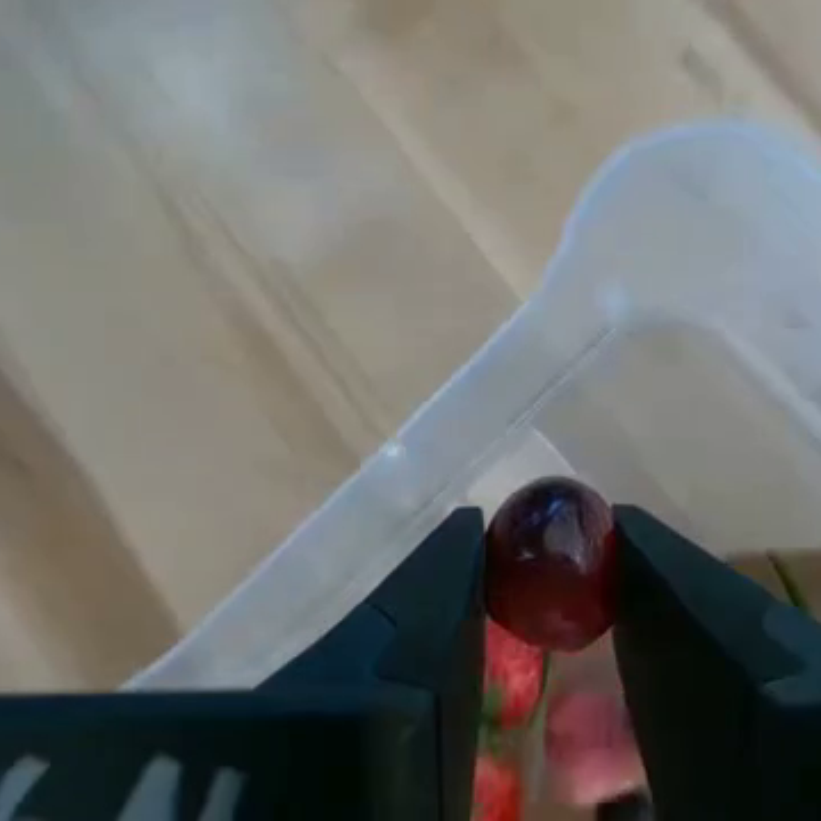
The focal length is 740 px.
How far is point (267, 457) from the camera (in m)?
0.215
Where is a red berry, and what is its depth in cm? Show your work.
Location: (550, 559)
Opposite edges: (549, 477), (549, 651)
Apparent span = 651 − 477 = 174 px
True span ≈ 2.4 cm
Distance = focal length × true span / apparent span = 740 × 2.4 / 174 = 10.2 cm
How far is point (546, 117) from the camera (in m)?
0.209
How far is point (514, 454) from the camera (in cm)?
20.1
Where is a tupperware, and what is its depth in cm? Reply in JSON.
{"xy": [813, 299], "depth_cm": 19.0}
